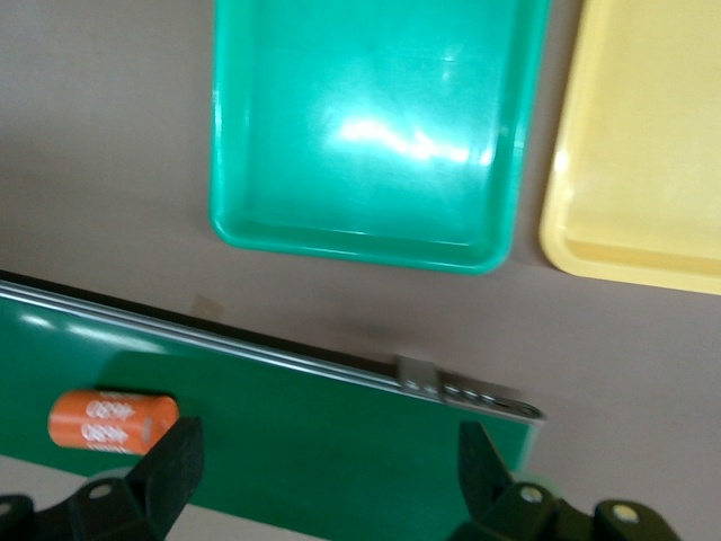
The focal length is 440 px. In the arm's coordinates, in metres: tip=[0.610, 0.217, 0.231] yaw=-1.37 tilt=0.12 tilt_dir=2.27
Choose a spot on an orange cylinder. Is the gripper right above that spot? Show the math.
Orange cylinder: pixel (108, 422)
Going straight down, the gripper lands at: (375, 293)
Offset right in the picture ~ -0.200 m
Offset up in the picture ~ -0.081 m
Picture right, in the arm's axes = (cos(yaw), sin(yaw)) = (cos(-1.37), sin(-1.37)) = (0.199, -0.980)
Picture up, in the arm's axes = (-sin(yaw), cos(yaw)) = (0.980, 0.199)
Move = offset right * picture right + offset up * picture up = -0.200 * (0.199, -0.980) + (-0.081) * (0.980, 0.199) = (-0.119, 0.180) m
New position = tip + move = (0.610, 0.217) + (-0.119, 0.180) = (0.491, 0.397) m
Distance to move = sqrt((-0.119)**2 + 0.180**2) = 0.216 m
Lined up (within 0.02 m)? 0.216 >= 0.02, so no
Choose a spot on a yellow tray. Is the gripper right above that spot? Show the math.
Yellow tray: pixel (632, 213)
Going straight down, the gripper lands at: (375, 293)
Offset right in the picture ~ 0.215 m
Offset up in the picture ~ 0.070 m
Picture right, in the arm's axes = (cos(yaw), sin(yaw)) = (cos(-1.37), sin(-1.37)) = (0.199, -0.980)
Picture up, in the arm's axes = (-sin(yaw), cos(yaw)) = (0.980, 0.199)
Move = offset right * picture right + offset up * picture up = 0.215 * (0.199, -0.980) + 0.070 * (0.980, 0.199) = (0.111, -0.197) m
New position = tip + move = (0.610, 0.217) + (0.111, -0.197) = (0.721, 0.020) m
Distance to move = sqrt(0.111**2 + (-0.197)**2) = 0.226 m
Lined up (within 0.02 m)? 0.226 >= 0.02, so no
